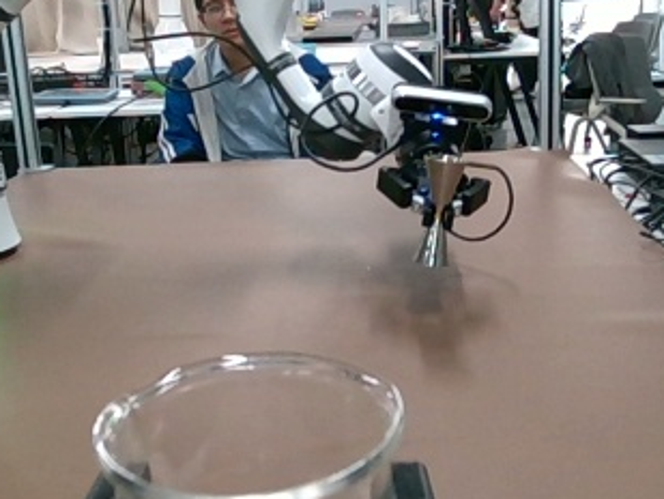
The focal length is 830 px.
What depth does the camera see the spot at x=263, y=272 at?
a. 1.124 m
b. 0.359 m
c. 0.636 m
Answer: a
Find the real distance, not the image one, between the spot at x=469, y=261 and the spot at x=121, y=246.
a. 0.524 m
b. 0.794 m
c. 1.204 m
d. 1.824 m
Answer: a
What's the camera's distance to the spot at x=121, y=246?
a. 2.520 m
b. 1.785 m
c. 1.264 m
Answer: c
What distance separates the spot at x=289, y=74 from the camera?
a. 1.622 m
b. 1.043 m
c. 0.671 m
d. 0.432 m
Answer: b
What's the z-distance of the spot at x=469, y=261 from the camera?
a. 2.377 m
b. 0.532 m
c. 0.251 m
d. 1.124 m
Answer: d
The spot at x=263, y=194 vs the spot at x=256, y=358, which is nearer the lens?
a. the spot at x=263, y=194
b. the spot at x=256, y=358
Answer: b
Given 0.4 m, is the spot at x=263, y=340 nearer the camera than that?
a. Yes
b. No
Answer: b
Estimate how far the spot at x=263, y=194 lies from the spot at x=263, y=272 in the physical scene.
a. 0.181 m
b. 0.119 m
c. 0.276 m
d. 0.420 m
Answer: d
